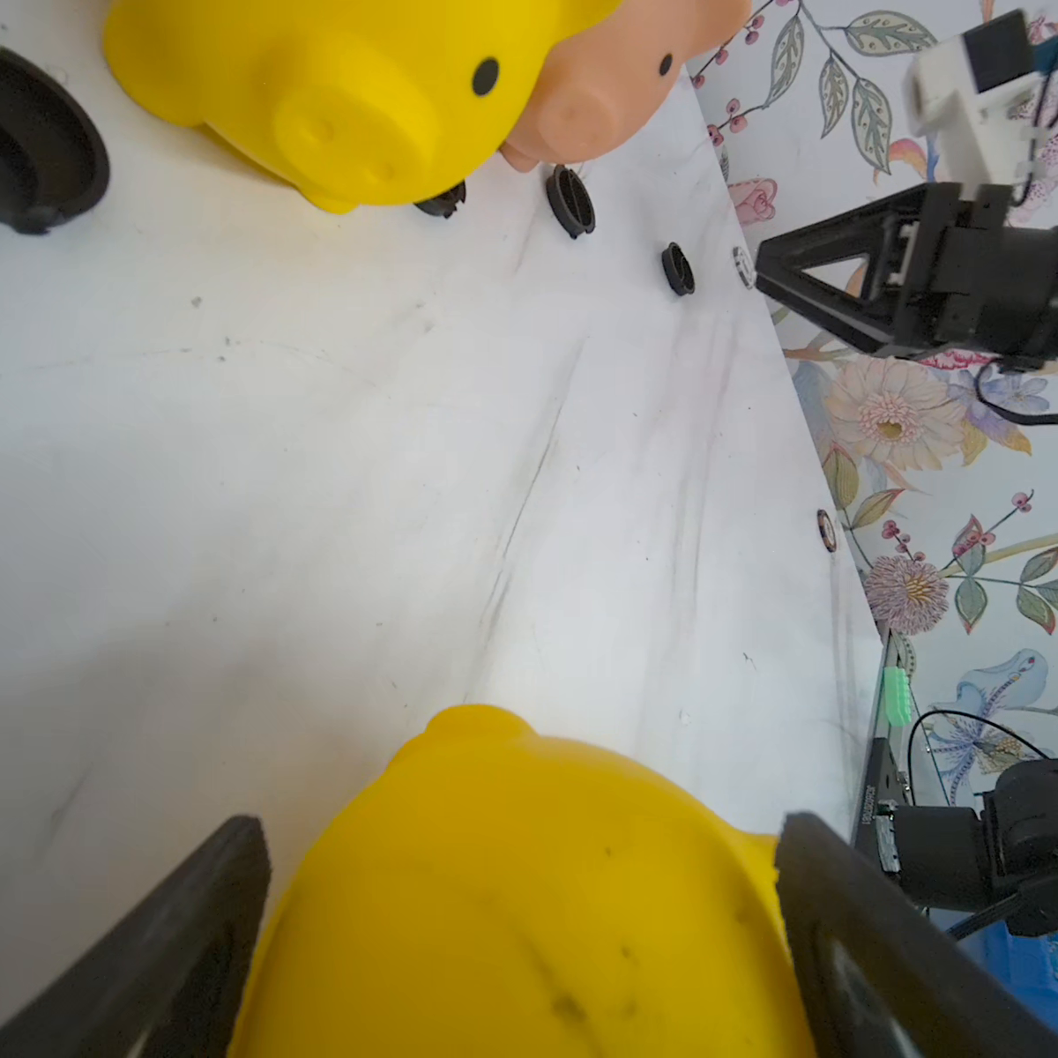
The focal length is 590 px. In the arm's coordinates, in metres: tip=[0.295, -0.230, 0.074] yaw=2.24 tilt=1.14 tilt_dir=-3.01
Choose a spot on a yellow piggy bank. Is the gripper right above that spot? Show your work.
Yellow piggy bank: at (368, 97)
Where the gripper would land: (524, 851)
Offset right in the image ≈ -0.044 m
Offset up in the image ≈ 0.128 m
Image right, in the arm's axes = (cos(yaw), sin(yaw)) = (cos(2.24), sin(2.24)) = (-0.620, 0.784)
Image up, in the arm's axes = (-sin(yaw), cos(yaw)) = (-0.784, -0.620)
Move = offset right × image right + offset up × image up = -0.044 × (-0.620, 0.784) + 0.128 × (-0.784, -0.620) = (-0.073, -0.114) m
Goal = tip + move = (0.295, -0.230) + (-0.073, -0.114) = (0.222, -0.344) m
Length of the move = √((-0.073)² + (-0.114)²) = 0.135 m
Lined up (within 0.02 m)? 0.135 ≥ 0.02, so no
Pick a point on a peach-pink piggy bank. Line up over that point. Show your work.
Peach-pink piggy bank: at (604, 85)
Where the gripper would land: (524, 851)
Offset right in the image ≈ 0.042 m
Offset up in the image ≈ 0.231 m
Image right, in the arm's axes = (cos(yaw), sin(yaw)) = (cos(2.24), sin(2.24)) = (-0.620, 0.784)
Image up, in the arm's axes = (-sin(yaw), cos(yaw)) = (-0.784, -0.620)
Move = offset right × image right + offset up × image up = 0.042 × (-0.620, 0.784) + 0.231 × (-0.784, -0.620) = (-0.207, -0.110) m
Goal = tip + move = (0.295, -0.230) + (-0.207, -0.110) = (0.088, -0.340) m
Length of the move = √((-0.207)² + (-0.110)²) = 0.234 m
Already lined up (within 0.02 m)? 0.234 ≥ 0.02, so no
